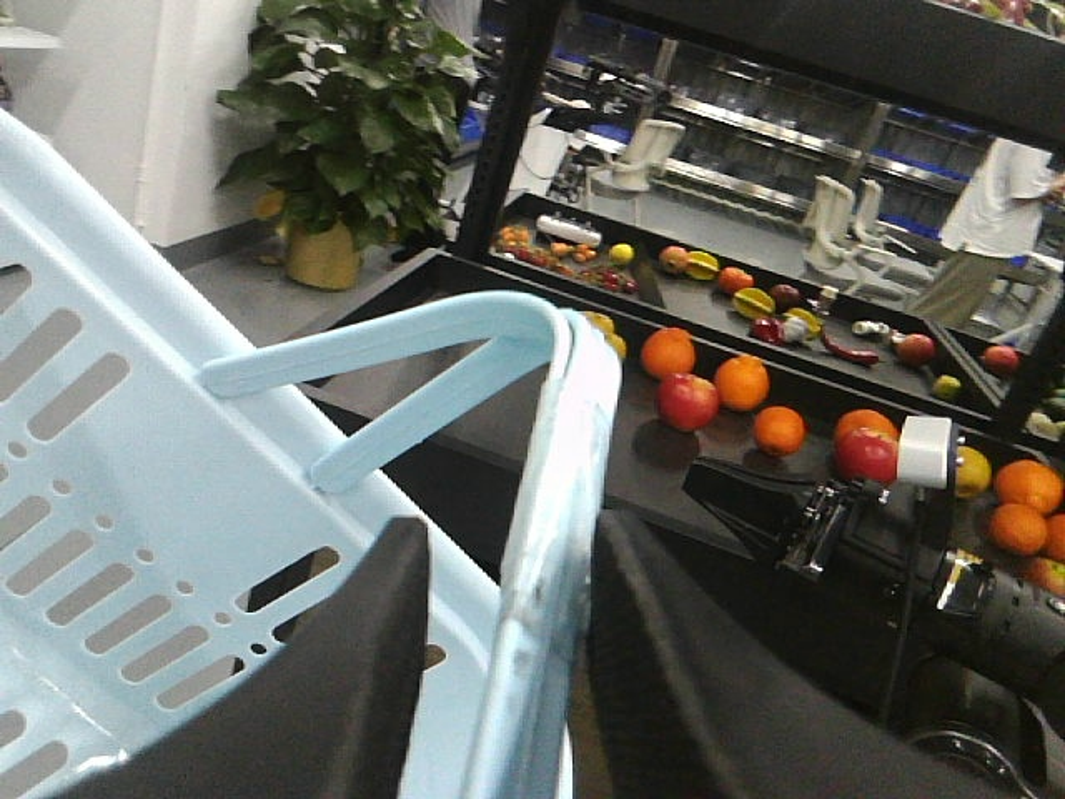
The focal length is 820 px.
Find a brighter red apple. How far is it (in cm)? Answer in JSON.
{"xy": [686, 398], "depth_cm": 121.9}
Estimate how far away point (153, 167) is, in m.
2.70
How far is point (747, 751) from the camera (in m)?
0.07
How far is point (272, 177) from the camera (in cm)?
291.6
